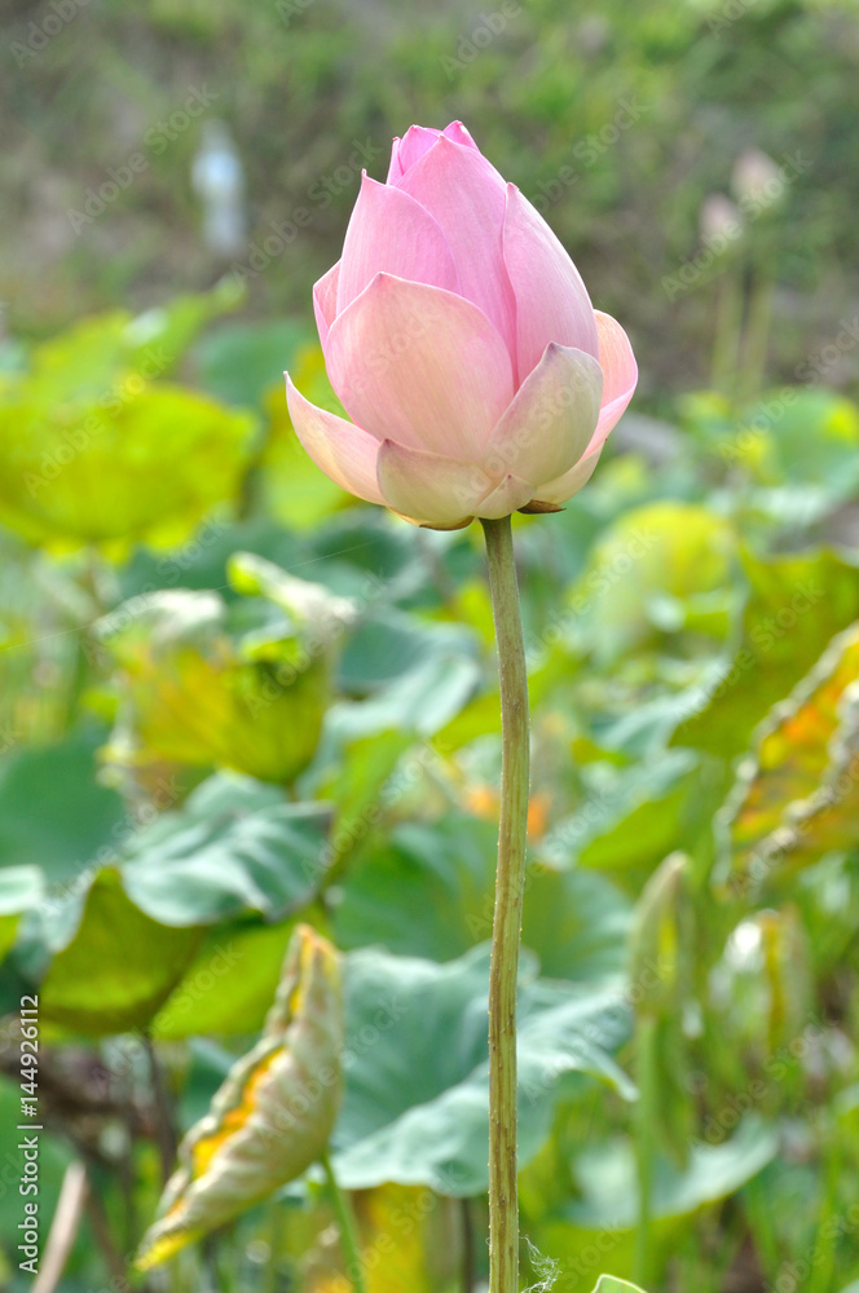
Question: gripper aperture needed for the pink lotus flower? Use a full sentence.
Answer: The pink lotus flower has a width of 96 mm.

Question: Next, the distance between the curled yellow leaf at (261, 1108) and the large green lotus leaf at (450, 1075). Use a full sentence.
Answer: The distance from the curled yellow leaf at (261, 1108) to the large green lotus leaf at (450, 1075) is 190 mm.

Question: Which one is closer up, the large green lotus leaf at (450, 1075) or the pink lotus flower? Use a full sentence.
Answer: Comparing the large green lotus leaf at (450, 1075) with the pink lotus flower, the nearer to the camera is the pink lotus flower.

